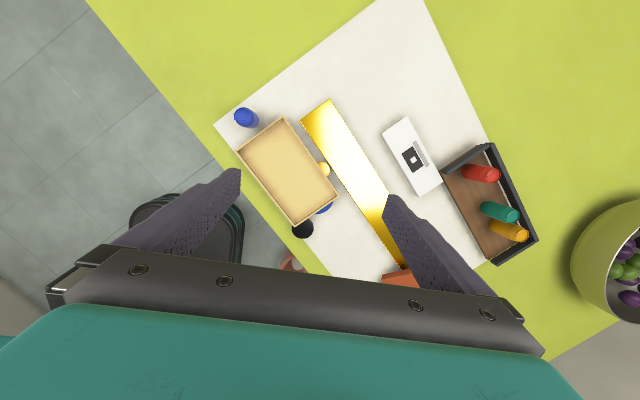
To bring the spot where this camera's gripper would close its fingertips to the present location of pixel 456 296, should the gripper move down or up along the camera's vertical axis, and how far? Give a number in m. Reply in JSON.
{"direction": "down", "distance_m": 0.038}

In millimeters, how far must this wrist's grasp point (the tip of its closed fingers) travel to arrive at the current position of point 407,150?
455

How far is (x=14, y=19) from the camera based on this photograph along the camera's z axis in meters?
1.069

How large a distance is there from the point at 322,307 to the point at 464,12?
2.468 feet

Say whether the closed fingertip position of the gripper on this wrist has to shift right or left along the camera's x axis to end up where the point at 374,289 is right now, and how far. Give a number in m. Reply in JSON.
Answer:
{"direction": "right", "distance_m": 0.023}

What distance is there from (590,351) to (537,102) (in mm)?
1591

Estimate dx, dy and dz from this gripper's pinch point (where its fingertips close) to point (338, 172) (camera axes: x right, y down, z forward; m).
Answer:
(0.052, -0.065, 0.392)

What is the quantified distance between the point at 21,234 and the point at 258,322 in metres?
2.061

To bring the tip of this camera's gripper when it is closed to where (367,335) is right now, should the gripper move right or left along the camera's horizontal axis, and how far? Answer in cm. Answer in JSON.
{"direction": "right", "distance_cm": 1.8}

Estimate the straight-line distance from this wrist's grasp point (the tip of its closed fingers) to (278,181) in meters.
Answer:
0.401

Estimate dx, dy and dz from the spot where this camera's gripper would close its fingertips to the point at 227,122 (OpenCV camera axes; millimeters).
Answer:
(-216, -180, 354)

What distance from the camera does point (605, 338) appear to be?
1.307 metres

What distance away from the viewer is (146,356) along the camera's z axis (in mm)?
46

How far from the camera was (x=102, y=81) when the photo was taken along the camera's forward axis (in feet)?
3.788

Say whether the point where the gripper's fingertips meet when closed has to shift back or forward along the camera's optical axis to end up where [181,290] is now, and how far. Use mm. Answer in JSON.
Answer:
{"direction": "back", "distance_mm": 145}

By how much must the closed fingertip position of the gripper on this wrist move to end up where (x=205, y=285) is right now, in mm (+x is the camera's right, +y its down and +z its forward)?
(-27, 29, -142)

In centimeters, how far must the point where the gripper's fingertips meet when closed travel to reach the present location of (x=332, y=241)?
46.8

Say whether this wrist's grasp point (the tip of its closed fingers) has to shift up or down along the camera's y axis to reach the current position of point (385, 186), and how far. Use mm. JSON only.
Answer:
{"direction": "up", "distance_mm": 31}

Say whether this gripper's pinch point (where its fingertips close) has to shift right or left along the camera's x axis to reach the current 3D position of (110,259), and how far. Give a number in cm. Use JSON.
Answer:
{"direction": "left", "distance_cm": 5.6}

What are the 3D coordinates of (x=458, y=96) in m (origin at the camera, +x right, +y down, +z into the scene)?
(0.347, -0.260, 0.589)
